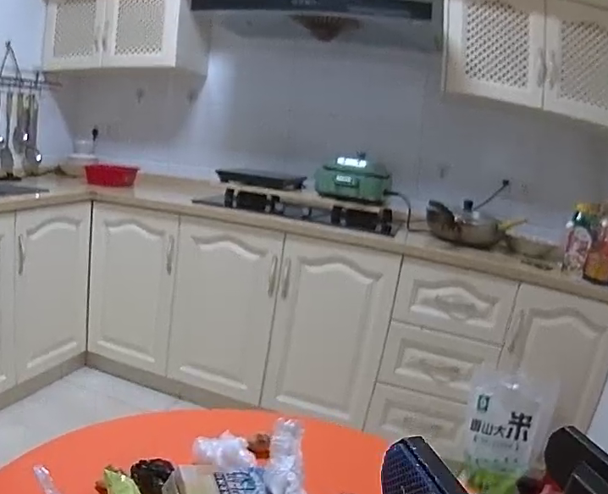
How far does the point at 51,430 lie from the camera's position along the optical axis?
5.438 feet

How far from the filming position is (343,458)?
66.2 cm

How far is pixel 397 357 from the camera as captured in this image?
1905 millimetres

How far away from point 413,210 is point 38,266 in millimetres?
1465

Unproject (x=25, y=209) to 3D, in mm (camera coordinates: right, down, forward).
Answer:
(-941, -141, 1681)

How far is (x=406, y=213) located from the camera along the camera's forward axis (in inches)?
83.93

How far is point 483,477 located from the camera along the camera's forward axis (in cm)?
172.4

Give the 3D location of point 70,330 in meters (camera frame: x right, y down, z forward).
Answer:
(-0.938, 0.339, 2.035)

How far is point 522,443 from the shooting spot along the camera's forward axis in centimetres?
169.2

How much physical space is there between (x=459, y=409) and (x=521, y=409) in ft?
0.82

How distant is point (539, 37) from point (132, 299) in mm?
1962

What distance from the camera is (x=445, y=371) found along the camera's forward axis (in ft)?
6.12

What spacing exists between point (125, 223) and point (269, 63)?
3.270ft

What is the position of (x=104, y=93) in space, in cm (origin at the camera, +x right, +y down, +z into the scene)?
(-100.9, -82.5, 263.5)

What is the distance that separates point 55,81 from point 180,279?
1.32 metres

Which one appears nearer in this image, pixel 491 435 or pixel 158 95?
pixel 491 435

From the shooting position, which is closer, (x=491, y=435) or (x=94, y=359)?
(x=491, y=435)

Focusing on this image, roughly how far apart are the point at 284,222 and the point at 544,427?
3.927 feet

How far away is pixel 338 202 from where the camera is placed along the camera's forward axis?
1.98m

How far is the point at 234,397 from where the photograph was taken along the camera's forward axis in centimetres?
209.5
